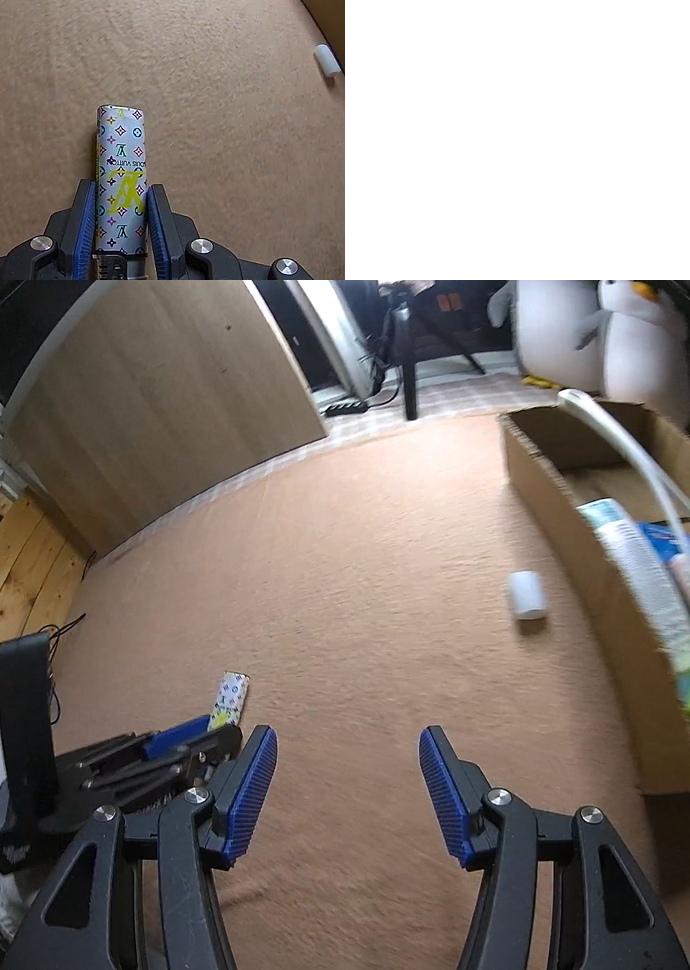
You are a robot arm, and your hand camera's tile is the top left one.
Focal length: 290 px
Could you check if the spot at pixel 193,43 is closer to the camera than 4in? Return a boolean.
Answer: false
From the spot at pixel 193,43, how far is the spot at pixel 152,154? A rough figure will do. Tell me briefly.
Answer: Approximately 3in.
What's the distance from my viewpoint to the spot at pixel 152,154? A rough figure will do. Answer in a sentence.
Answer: It's roughly 6in from the lens.
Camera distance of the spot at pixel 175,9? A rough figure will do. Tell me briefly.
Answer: Approximately 7in.
